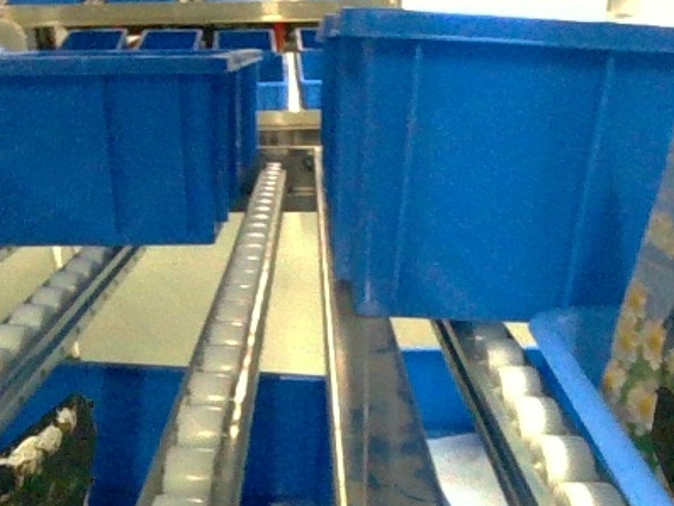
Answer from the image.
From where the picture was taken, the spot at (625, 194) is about 15.1 in away.
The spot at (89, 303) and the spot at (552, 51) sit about 16.0 in from each other.
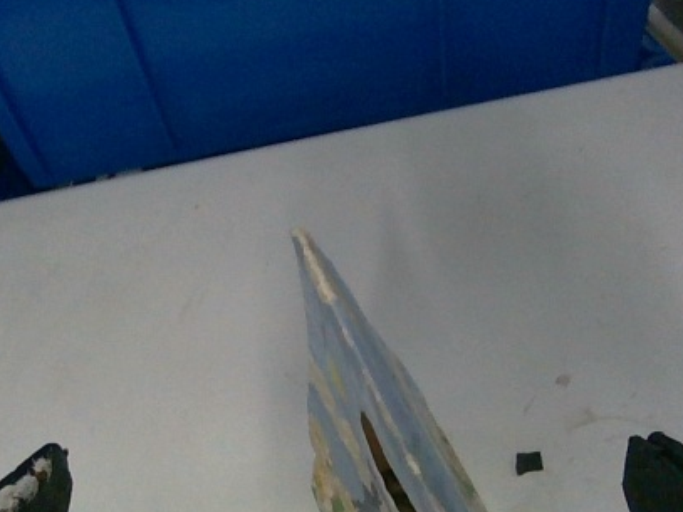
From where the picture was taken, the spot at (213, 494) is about 10.9 in away.
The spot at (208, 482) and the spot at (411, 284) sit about 5.3 in from each other.
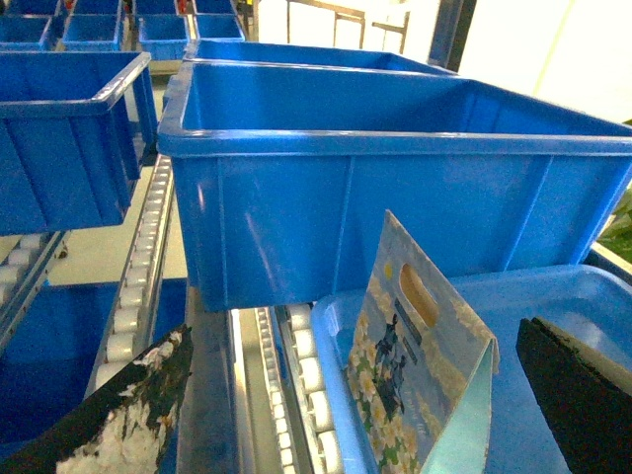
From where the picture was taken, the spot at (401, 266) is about 9.8 in away.
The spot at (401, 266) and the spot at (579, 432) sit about 6.7 in from each other.
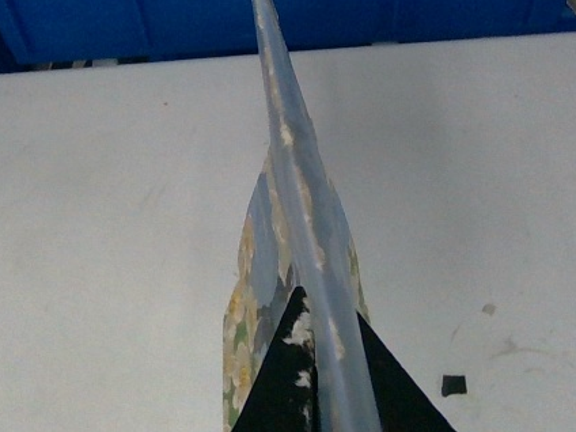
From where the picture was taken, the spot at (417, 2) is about 15.9 in away.
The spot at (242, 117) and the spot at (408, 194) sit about 4.4 in from each other.
